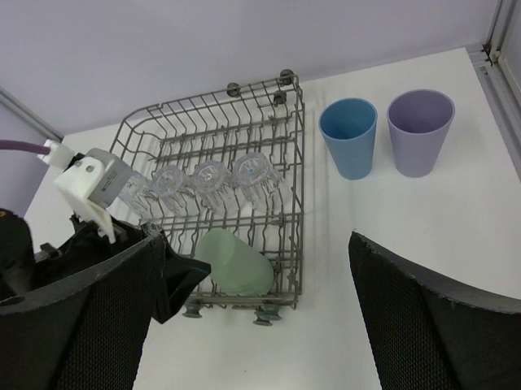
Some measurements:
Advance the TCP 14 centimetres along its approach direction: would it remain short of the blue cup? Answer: yes
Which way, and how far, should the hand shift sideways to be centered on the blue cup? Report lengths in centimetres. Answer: 15 centimetres right
